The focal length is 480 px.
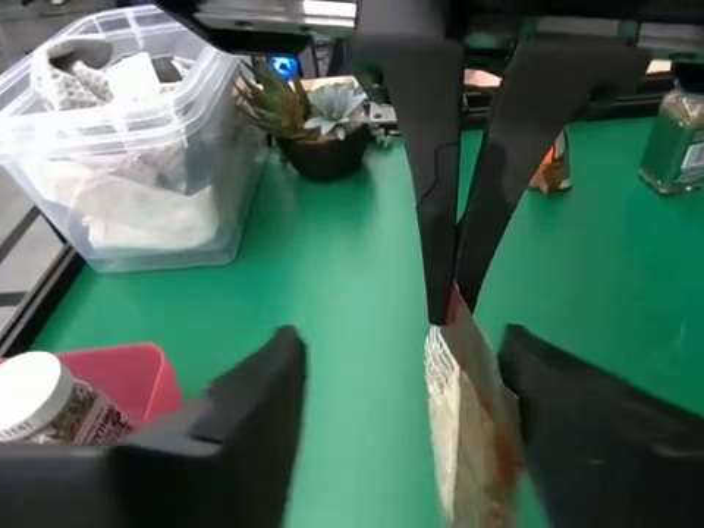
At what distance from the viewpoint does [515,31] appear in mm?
112

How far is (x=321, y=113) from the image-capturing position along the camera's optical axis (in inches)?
19.64

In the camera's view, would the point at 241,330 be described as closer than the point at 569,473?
No

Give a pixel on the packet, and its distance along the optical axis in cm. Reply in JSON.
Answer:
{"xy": [465, 411], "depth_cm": 10.9}

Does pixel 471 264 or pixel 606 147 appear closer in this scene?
pixel 471 264

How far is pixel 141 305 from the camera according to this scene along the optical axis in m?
0.45

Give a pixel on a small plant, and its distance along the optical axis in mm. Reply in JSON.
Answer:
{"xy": [316, 125], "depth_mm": 496}

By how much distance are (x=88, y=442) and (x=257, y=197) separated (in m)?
0.34

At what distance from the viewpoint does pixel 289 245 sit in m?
0.48

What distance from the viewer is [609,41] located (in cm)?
10.6

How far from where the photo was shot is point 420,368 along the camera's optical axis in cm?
35.6

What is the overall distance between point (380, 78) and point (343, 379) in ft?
0.91

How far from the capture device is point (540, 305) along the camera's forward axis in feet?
1.25

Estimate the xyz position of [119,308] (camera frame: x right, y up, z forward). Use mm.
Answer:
(-222, -43, 454)

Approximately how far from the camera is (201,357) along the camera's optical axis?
1.300 feet

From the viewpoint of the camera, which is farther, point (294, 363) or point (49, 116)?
point (49, 116)

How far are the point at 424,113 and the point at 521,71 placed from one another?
0.078 ft

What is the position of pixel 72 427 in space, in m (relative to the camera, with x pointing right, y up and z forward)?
(-0.153, -0.089, 0.258)

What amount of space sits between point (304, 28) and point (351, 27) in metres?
0.01
